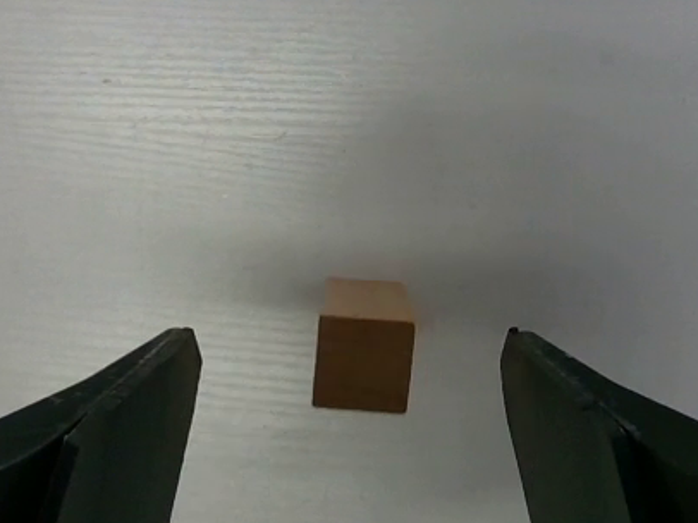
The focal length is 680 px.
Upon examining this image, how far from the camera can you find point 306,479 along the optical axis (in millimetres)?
228

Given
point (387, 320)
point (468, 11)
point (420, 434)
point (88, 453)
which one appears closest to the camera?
point (88, 453)

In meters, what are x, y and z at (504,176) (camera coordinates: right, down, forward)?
(0.048, -0.027, 0.211)

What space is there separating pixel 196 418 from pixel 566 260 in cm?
13.0

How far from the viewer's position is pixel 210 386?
8.75 inches

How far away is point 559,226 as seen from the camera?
0.213 meters

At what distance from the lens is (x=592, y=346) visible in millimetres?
220

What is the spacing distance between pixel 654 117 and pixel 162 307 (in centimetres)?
16.5

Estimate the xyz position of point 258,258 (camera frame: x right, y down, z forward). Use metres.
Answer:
(-0.029, -0.001, 0.215)

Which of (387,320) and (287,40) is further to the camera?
(287,40)

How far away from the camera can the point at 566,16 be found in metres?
0.202

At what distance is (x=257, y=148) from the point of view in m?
0.209

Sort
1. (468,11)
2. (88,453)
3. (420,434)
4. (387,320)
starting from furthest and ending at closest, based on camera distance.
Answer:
(420,434), (468,11), (387,320), (88,453)

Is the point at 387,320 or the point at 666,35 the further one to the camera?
the point at 666,35

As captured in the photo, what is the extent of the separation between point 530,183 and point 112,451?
152 millimetres

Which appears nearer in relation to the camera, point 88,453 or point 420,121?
point 88,453

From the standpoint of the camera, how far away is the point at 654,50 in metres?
0.204

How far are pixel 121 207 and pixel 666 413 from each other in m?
0.170

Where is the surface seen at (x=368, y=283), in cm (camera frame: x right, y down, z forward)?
(0.6, 0.7, 21.3)

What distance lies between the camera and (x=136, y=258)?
0.706 ft

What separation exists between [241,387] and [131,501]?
113 millimetres

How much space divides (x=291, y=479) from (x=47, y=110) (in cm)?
14.2

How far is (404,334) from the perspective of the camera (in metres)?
0.169
